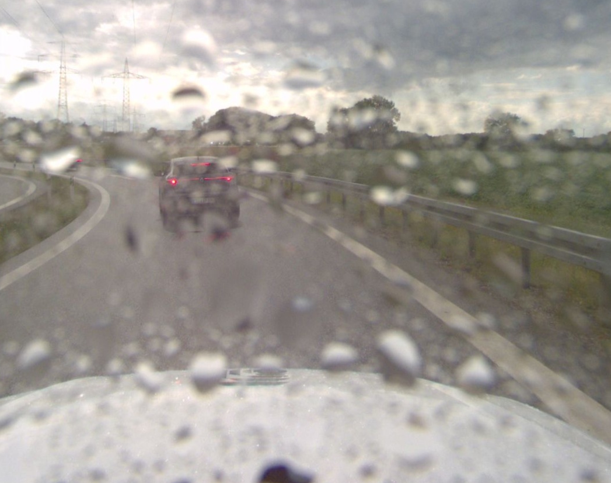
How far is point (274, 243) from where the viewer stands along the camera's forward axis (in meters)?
9.86

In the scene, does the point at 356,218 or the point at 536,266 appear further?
the point at 356,218

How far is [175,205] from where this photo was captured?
38.2 ft

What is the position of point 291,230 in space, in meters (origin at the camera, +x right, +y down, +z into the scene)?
(-0.30, -0.23, 11.00)

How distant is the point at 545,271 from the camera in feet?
24.6

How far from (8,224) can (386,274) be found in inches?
356

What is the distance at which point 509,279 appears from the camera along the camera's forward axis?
6.91 metres

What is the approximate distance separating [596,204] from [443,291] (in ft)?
70.9

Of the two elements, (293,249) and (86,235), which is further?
(86,235)

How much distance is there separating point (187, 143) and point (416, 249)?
5.39m

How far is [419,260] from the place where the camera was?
7897mm

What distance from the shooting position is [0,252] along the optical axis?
9.53 meters

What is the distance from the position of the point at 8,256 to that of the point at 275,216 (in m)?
5.93

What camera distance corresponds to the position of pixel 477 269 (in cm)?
763

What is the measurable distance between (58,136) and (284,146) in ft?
28.7

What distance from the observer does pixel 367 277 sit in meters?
6.92

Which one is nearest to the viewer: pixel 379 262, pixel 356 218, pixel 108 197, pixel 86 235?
pixel 379 262

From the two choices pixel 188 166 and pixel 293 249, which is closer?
pixel 293 249

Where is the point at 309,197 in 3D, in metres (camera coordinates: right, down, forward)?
(0.08, -1.38, 17.72)

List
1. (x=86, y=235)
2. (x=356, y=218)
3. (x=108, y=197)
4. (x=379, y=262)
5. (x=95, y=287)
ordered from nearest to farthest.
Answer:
(x=95, y=287) → (x=379, y=262) → (x=86, y=235) → (x=356, y=218) → (x=108, y=197)

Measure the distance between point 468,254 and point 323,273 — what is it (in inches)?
82.4

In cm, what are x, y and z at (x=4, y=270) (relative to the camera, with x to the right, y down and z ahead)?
(-446, 43, 807)

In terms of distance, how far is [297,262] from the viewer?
794cm
